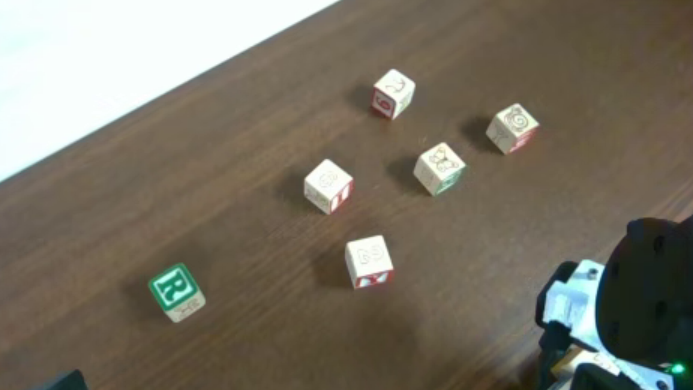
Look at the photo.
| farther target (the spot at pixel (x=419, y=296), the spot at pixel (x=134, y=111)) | The spot at pixel (x=134, y=111) |
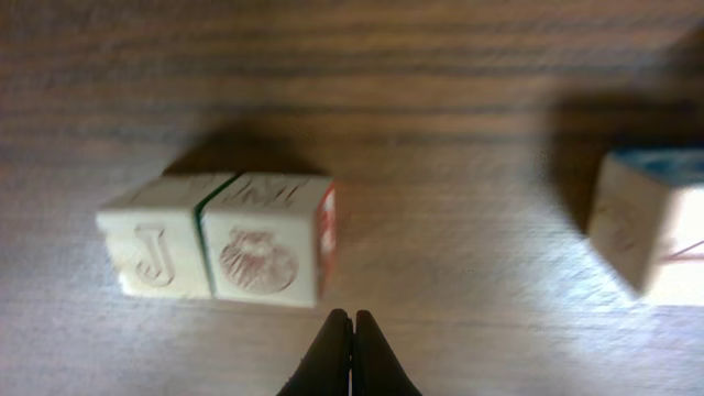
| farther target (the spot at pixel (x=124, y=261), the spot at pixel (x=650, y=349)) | The spot at pixel (x=650, y=349) |
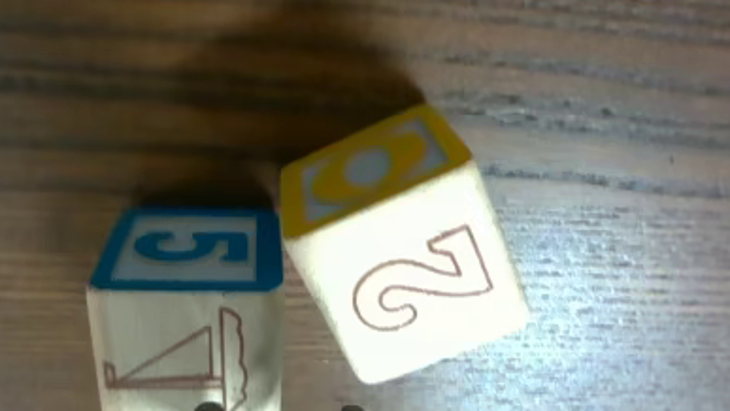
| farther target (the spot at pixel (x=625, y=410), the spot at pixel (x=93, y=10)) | The spot at pixel (x=625, y=410) |
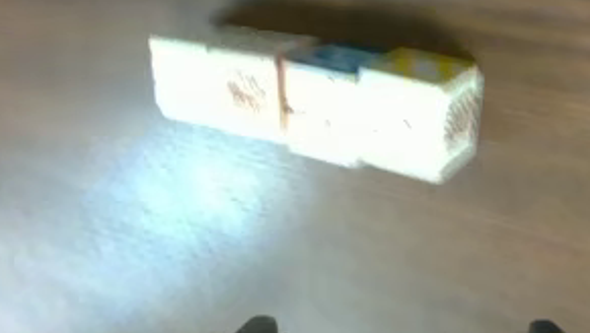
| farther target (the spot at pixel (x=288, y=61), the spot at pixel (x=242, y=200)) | The spot at pixel (x=242, y=200) |
